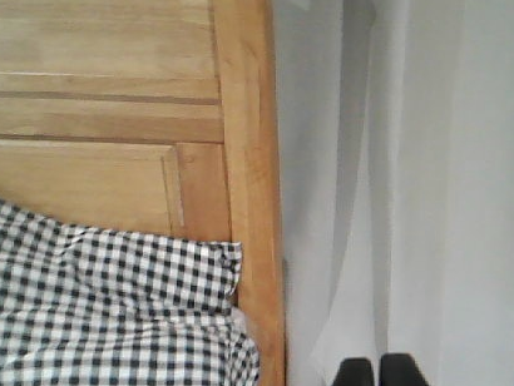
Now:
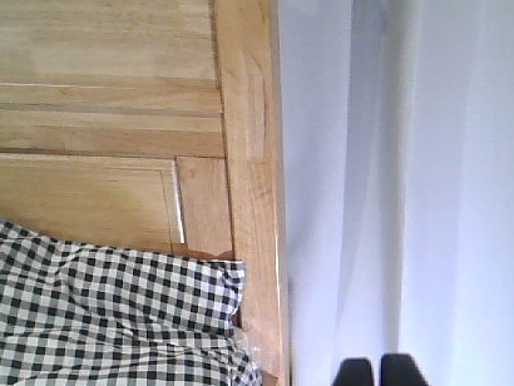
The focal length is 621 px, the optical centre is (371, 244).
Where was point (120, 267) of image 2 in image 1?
[123, 249]
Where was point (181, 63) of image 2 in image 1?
[180, 53]
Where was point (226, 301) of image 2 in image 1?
[224, 281]
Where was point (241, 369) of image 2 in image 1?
[238, 345]
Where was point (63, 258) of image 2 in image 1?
[68, 240]
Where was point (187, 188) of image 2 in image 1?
[186, 173]
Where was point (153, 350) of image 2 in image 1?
[155, 326]
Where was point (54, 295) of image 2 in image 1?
[60, 274]
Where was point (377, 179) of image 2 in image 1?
[368, 166]
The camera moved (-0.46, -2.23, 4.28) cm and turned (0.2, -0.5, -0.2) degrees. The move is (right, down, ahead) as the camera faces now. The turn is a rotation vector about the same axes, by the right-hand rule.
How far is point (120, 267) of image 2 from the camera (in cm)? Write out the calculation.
Same point in image 1: (123, 249)
Lens distortion: small
With the camera's turn undone = (123, 249) rotated by (-0.2, 0.5, 0.2) degrees = (129, 250)
Disparity in y = 250 - 267 = -17 px
Pixels from centre = 250 - 244 = 6 px
Depth = (focal length · move down - pixels from centre · move ahead) / disparity = (621 · (-2.23) - 6 · 4.28) / (-17) = (-1384.83 - 25.68) / (-17) = -1410.51 / (-17) = 83.0 cm
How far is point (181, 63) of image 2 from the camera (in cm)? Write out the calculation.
Same point in image 1: (180, 53)
Lens distortion: small
With the camera's turn undone = (180, 53) rotated by (-0.2, 0.5, 0.2) degrees = (187, 55)
Disparity in y = 55 - 63 = -8 px, too small to triangulate
Depth by eye ≈ 74.3 cm
